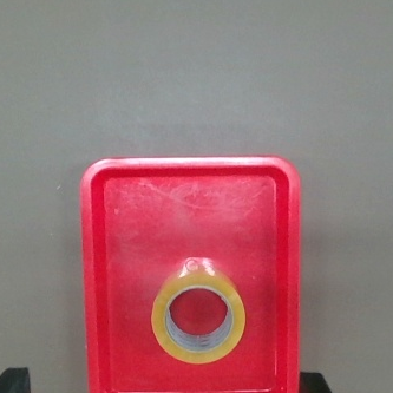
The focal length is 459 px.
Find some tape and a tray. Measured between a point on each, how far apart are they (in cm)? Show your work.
Tape: pixel (198, 316), depth ≈ 59.1 cm
Tray: pixel (174, 209), depth ≈ 57.7 cm
Offset across the image ≈ 14.2 cm
Depth offset = 59.1 - 57.7 = 1.4 cm
Total distance = √(offset across the image² + depth offset²) = √(14.2² + 1.4²) = 14.3 cm
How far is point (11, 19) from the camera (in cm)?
55.4
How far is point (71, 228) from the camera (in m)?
0.580
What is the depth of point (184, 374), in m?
0.597
